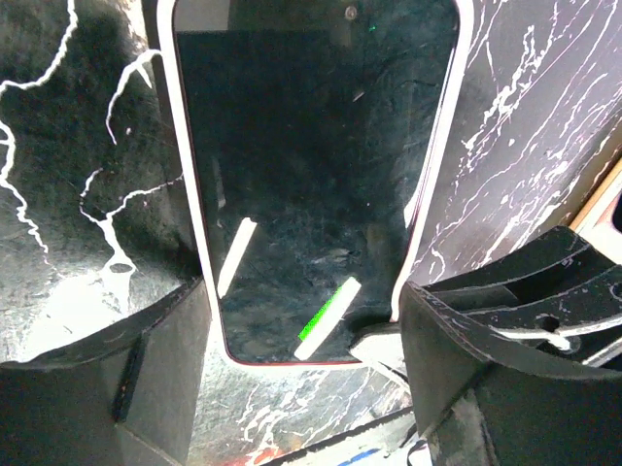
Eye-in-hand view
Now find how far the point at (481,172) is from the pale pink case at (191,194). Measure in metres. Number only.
0.163
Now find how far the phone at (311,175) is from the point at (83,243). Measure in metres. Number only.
0.073
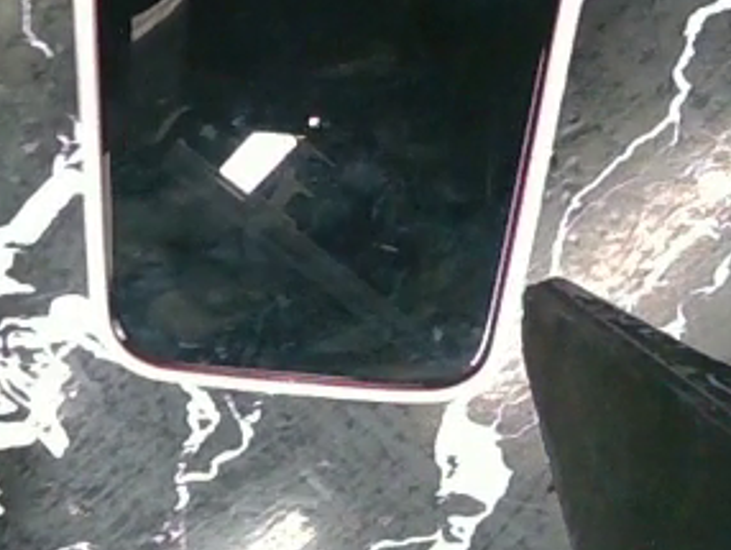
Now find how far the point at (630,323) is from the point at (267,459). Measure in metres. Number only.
0.109
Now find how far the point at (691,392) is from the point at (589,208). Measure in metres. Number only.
0.084
